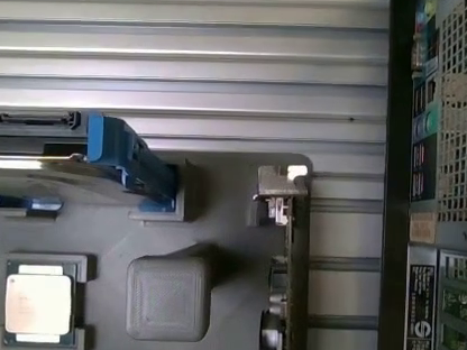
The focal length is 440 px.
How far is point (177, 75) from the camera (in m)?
0.306
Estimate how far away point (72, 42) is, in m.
0.309
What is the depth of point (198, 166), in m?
0.297
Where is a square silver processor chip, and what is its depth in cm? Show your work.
Pixel: (38, 300)
Edge pixels: (37, 341), (39, 274)
Span in pixels = sqrt((39 - 37)^2 + (341 - 274)^2) = 67 px
Real span: about 4.3 cm
Depth = focal length * real span / span in pixels = 440 * 4.3 / 67 = 28.2 cm
